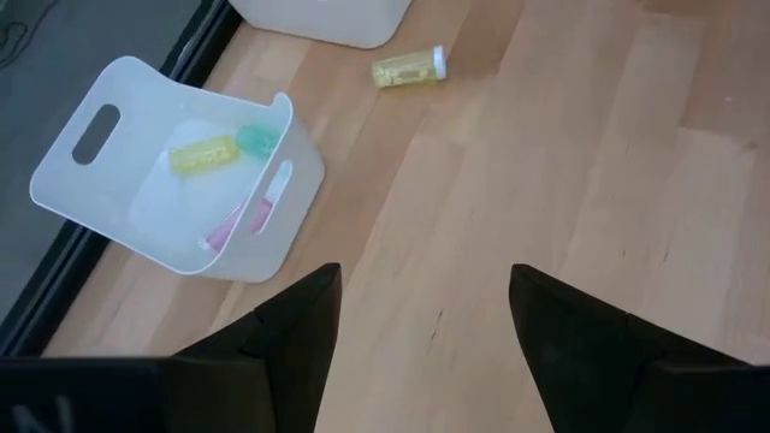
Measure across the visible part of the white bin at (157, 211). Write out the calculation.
Physical span ≈ 20.2 cm
Opposite edges: (77, 108), (302, 218)
Apparent span = sqrt((302 - 77)^2 + (218 - 108)^2) = 250 px
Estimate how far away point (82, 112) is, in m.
0.311
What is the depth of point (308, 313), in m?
0.079
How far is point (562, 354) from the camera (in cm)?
7.6
